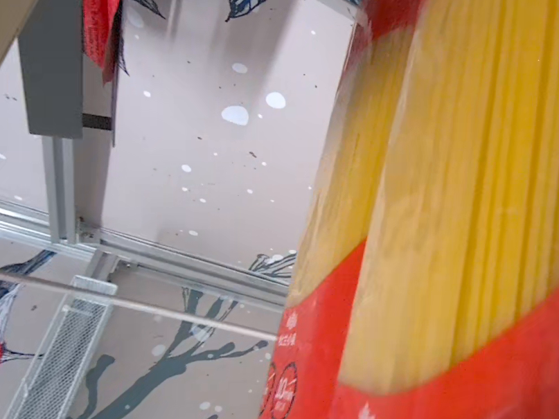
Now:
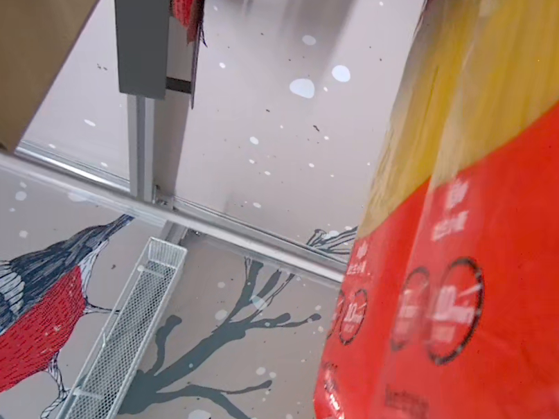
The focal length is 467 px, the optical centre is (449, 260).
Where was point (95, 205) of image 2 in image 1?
[10, 242]
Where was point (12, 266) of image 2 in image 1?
out of view
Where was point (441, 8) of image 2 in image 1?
[363, 73]
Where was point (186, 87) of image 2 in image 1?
[106, 124]
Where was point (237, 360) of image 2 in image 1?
[178, 397]
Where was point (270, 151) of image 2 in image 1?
[204, 178]
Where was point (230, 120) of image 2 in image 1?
[159, 148]
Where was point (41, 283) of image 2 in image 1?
out of view
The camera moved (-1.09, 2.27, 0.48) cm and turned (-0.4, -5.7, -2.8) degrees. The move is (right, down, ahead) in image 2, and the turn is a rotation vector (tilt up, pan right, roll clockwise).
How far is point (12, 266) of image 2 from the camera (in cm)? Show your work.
Same point in image 1: out of view, so can't triangulate
Depth by eye ≈ 68.4 cm
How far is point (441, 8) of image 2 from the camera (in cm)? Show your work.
Same point in image 1: (363, 73)
Lens distortion: small, but non-square pixels can throw off triangulation
Depth by eye ≈ 20.6 cm
